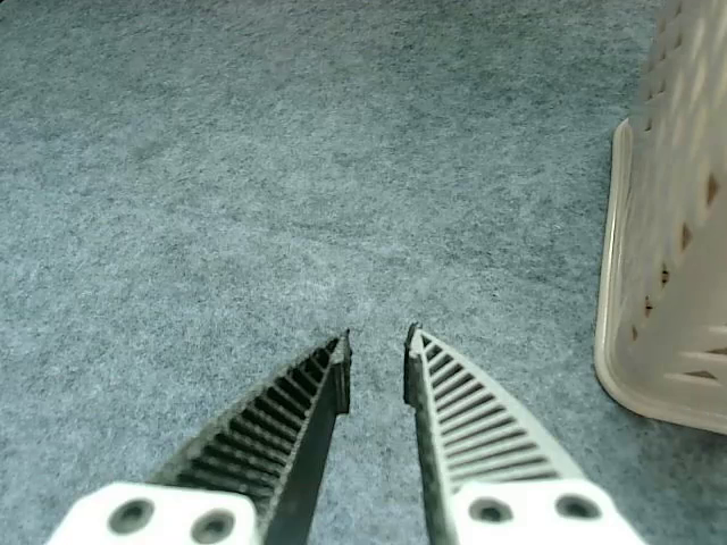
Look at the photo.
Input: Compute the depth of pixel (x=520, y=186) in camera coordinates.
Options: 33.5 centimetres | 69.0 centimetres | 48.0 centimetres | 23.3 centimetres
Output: 23.3 centimetres
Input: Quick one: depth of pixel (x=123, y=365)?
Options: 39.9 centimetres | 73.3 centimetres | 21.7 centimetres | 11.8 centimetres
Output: 21.7 centimetres
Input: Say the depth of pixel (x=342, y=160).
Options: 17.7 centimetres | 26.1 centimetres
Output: 26.1 centimetres
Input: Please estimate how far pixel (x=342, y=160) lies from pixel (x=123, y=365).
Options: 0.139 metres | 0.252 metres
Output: 0.139 metres
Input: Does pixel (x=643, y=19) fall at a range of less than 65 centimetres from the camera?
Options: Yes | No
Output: Yes
